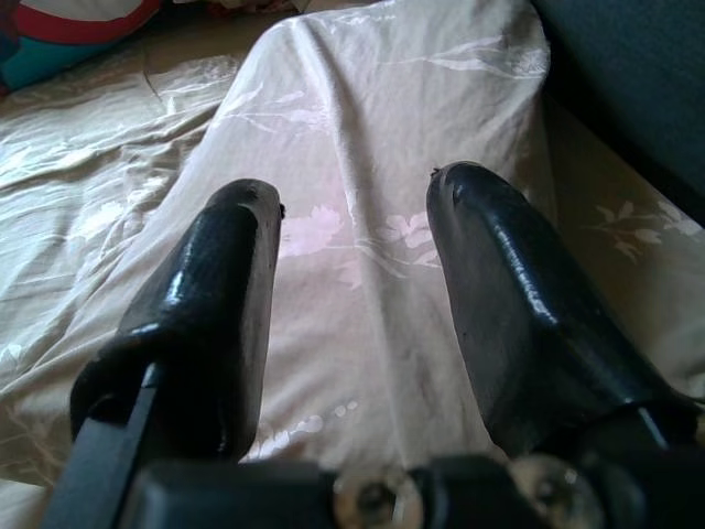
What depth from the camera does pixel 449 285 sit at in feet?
0.307

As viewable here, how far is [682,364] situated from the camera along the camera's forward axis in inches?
13.49

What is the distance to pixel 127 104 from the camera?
736 mm

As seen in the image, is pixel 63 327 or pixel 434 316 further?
pixel 63 327

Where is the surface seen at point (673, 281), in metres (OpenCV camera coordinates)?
(0.292, 0.019, 0.393)

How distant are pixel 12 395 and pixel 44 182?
0.432m

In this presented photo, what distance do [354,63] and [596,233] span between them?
313 mm

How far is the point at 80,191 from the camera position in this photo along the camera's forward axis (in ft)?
2.011

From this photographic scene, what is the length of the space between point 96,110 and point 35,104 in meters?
0.145

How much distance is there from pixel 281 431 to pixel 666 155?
1.478ft

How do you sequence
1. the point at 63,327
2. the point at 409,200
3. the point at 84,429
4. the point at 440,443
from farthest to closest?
the point at 63,327 > the point at 409,200 > the point at 440,443 > the point at 84,429

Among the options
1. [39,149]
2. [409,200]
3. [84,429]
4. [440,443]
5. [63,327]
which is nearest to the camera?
[84,429]

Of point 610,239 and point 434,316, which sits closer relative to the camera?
point 434,316

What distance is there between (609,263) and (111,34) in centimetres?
88.6

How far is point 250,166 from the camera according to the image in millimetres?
417

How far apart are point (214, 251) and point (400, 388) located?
195mm

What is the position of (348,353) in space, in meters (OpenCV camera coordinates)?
(-0.001, 0.055, 0.262)

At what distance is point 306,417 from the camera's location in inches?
9.78

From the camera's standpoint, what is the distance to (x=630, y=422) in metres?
0.063

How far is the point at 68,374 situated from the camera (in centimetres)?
30.6

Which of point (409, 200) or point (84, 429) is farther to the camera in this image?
point (409, 200)

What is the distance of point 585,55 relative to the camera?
0.487 meters

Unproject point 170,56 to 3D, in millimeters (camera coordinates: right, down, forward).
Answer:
(-328, -372, 800)
